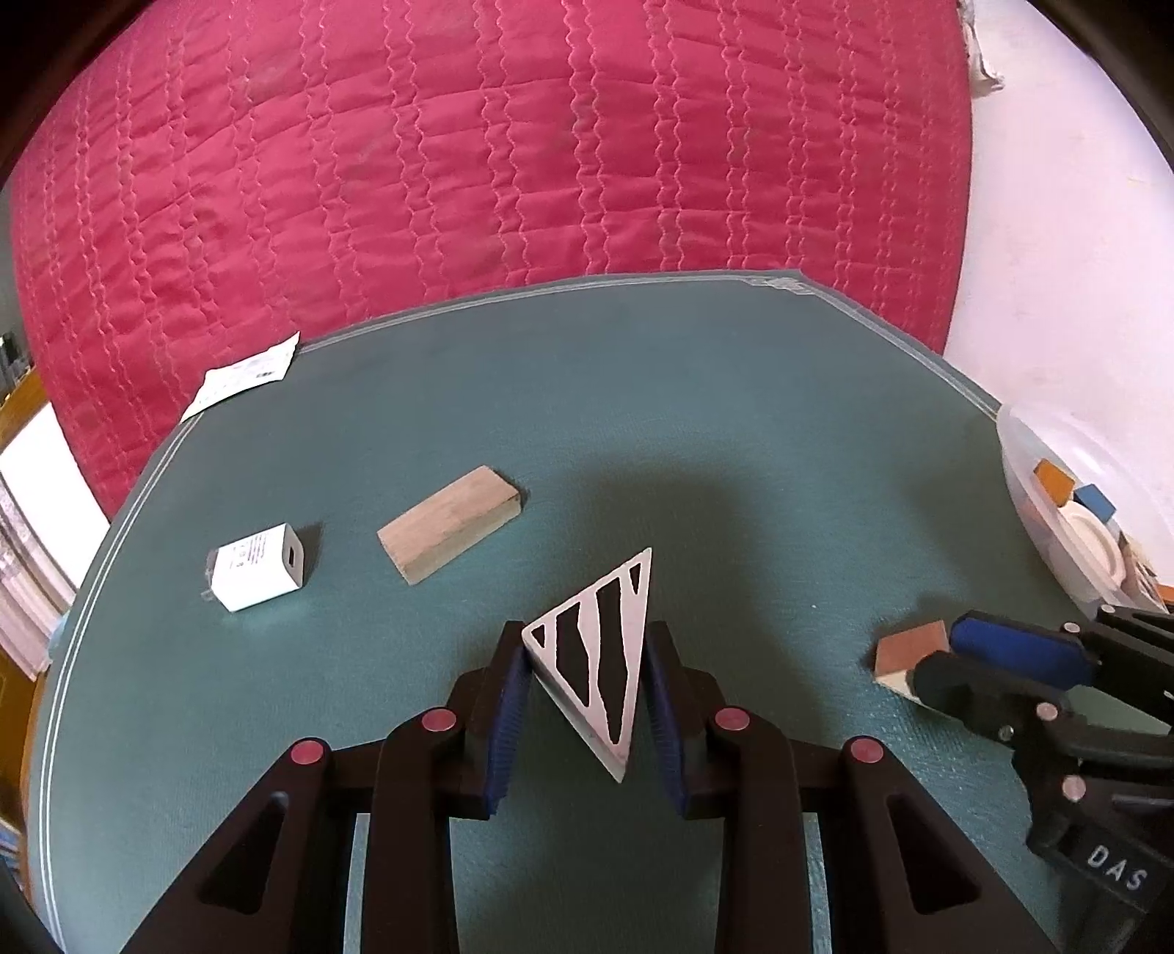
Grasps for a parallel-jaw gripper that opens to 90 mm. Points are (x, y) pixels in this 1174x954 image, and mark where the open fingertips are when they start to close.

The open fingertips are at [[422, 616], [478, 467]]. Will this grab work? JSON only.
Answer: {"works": false, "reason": "slips"}

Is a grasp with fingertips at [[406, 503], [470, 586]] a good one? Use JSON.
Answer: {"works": true}

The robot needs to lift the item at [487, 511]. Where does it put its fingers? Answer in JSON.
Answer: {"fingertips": [[361, 567], [545, 496]]}

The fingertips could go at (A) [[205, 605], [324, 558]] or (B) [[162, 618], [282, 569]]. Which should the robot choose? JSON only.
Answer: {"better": "A", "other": "finger_hits_object"}

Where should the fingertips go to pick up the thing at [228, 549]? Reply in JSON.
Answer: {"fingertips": [[198, 610], [337, 545]]}

